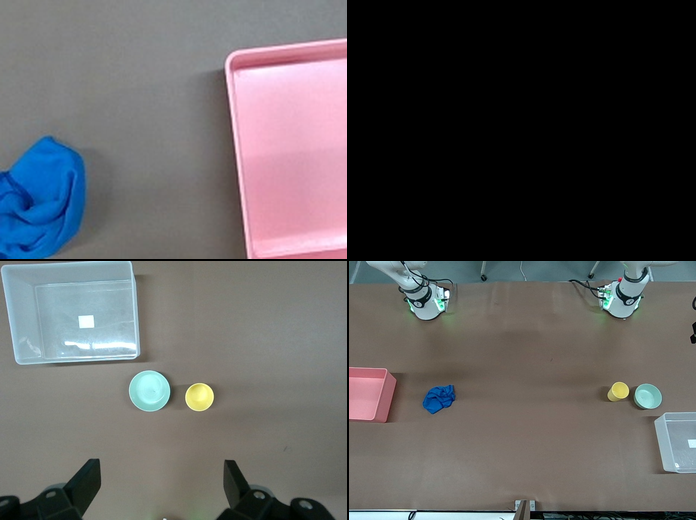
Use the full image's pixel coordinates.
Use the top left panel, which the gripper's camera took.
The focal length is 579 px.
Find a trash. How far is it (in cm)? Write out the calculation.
Location: (31, 201)
Opposite edges: (7, 170), (63, 246)
Size in pixels = √((63 - 7)² + (246 - 170)²) = 94 px
Physical size ≈ 10.2 cm
Depth = focal length · physical size / size in pixels = 579 · 10.2 / 94 = 62.8 cm
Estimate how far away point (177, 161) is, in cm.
64.7
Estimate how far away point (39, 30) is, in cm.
62.5
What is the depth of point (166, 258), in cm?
66.2
